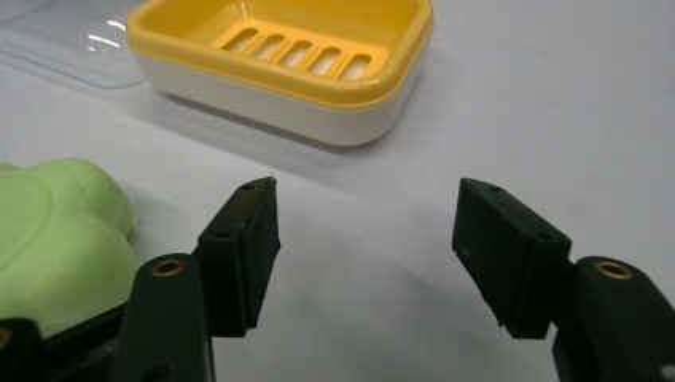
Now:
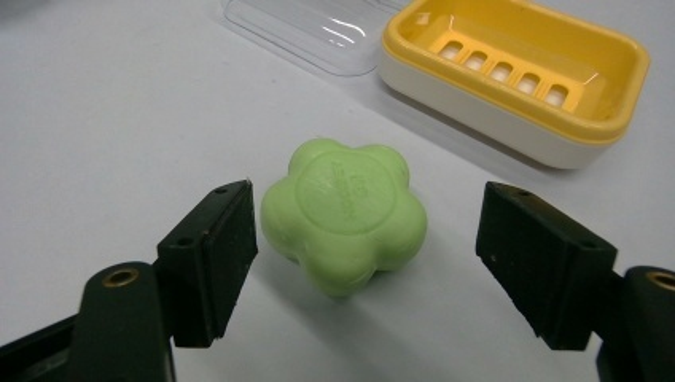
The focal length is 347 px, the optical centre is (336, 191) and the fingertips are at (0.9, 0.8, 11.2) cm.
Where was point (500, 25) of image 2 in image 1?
[292, 2]
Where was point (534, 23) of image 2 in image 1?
out of view
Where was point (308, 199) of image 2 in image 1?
out of view
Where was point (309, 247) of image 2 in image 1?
out of view
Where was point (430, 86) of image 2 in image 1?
[186, 79]
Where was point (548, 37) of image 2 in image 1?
[339, 4]
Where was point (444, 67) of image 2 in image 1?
[195, 54]
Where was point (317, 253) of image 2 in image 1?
out of view
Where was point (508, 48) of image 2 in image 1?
[307, 25]
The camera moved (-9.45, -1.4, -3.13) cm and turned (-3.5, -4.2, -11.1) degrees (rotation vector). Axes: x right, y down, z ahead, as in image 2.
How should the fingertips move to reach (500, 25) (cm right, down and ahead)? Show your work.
Same point in image 1: (292, 2)
Lens distortion: small
Without the rotation = (292, 2) rotated by (3.5, 4.2, 11.1) degrees = (357, -28)
Shift in x = 357 - 500 = -143 px
Pixels from centre = 357 - 336 = 21 px
Depth = (focal length * move right - pixels from centre * move ahead) / shift = (347 * (-9.45) - 21 * (-3.13)) / (-143) = (-3279.15 - (-65.73)) / (-143) = -3213.42 / (-143) = 22.5 cm
Right of the camera ~ 10.8 cm
Down from the camera ~ -10.9 cm
Offset = (right, down, depth) - fingertips = (10.8, -10.9, 22.5) - (0.9, 0.8, 11.2) = (9.9, -11.7, 11.3) cm
Between the fingers? no
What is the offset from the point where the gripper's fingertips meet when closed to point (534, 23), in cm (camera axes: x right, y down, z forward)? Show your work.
Same point in image 1: out of view, so can't triangulate
Depth by eye ~ 20.9 cm
Right of the camera ~ 12.1 cm
Down from the camera ~ -10.3 cm
Offset = (right, down, depth) - fingertips = (12.1, -10.3, 20.9) - (0.9, 0.8, 11.2) = (11.2, -11.1, 9.7) cm
Between the fingers? no
